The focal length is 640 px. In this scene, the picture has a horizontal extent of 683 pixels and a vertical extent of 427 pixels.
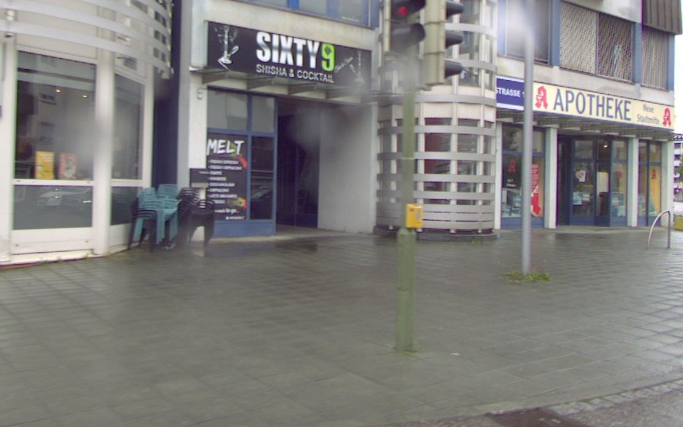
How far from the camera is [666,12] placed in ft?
80.7

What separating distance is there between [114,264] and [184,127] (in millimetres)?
3934

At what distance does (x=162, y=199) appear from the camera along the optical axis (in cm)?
1110

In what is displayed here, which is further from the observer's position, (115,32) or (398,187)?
(398,187)

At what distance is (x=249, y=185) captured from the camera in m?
13.8

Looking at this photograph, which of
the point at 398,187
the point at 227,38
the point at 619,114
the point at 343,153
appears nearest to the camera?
the point at 227,38

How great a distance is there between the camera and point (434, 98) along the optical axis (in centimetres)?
1482

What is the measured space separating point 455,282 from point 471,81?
7.00m

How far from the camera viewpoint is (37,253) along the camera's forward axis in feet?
31.4

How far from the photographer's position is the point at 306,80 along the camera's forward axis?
14.3m

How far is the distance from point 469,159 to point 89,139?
8.57m

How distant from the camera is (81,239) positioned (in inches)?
402

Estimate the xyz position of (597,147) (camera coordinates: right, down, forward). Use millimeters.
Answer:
(8801, -2266, 23715)

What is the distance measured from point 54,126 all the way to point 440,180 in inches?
368

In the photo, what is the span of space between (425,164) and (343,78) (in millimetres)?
2662

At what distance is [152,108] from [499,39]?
8.25 meters

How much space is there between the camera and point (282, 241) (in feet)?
42.8

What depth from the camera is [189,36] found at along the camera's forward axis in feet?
41.1

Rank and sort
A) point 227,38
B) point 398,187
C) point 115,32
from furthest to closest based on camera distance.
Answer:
point 398,187 → point 227,38 → point 115,32

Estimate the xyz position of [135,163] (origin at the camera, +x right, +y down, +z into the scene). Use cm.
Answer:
(-429, -99, 1290)

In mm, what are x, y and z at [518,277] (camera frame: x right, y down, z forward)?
(2493, 872, 9740)

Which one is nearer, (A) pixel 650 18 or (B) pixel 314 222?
(B) pixel 314 222
